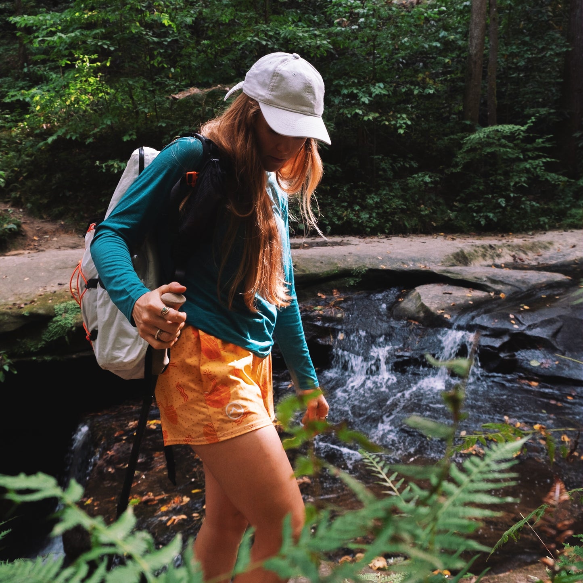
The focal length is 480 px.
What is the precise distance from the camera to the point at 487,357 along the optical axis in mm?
5867

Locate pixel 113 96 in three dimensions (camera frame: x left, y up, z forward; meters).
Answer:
(3.84, 4.21, 10.27)

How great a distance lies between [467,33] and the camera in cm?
1326

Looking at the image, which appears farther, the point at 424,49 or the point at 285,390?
the point at 424,49

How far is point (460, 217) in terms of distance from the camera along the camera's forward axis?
38.2 feet

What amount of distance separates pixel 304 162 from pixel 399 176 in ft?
36.4

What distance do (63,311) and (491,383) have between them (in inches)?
201

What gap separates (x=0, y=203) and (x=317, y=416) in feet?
35.0

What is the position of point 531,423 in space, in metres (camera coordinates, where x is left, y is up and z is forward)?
(-2.41, -1.33, 4.79)

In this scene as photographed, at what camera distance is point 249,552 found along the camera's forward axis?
35cm

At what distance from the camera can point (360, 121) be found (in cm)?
1164

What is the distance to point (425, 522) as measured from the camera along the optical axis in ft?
1.39

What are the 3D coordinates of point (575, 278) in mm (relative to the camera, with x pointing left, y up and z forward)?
(-4428, 208, 7426)

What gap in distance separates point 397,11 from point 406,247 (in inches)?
236

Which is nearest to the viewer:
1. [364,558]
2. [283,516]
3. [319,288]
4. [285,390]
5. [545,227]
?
[364,558]

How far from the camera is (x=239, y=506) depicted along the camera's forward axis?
1648mm

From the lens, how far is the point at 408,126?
1291 cm

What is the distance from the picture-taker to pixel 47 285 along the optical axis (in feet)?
19.7

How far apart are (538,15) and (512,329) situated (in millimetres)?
11736

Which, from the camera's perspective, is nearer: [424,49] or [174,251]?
[174,251]

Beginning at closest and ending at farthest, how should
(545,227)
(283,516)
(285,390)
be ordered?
(283,516) → (285,390) → (545,227)

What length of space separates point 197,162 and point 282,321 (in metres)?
0.85

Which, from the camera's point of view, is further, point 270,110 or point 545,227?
point 545,227
